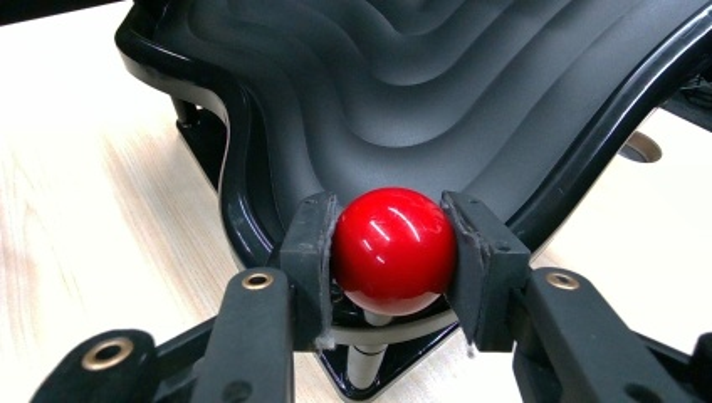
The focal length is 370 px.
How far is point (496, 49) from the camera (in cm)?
16.1
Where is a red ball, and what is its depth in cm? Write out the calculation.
Location: (393, 249)
Endpoints: (393, 188), (393, 314)
Apparent size = 314 - 188 = 126 px
True size ≈ 3.0 cm
Distance from the camera = focal length · true size / apparent size = 370 · 3.0 / 126 = 8.8 cm
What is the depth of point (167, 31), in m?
0.227
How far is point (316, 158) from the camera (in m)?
0.169
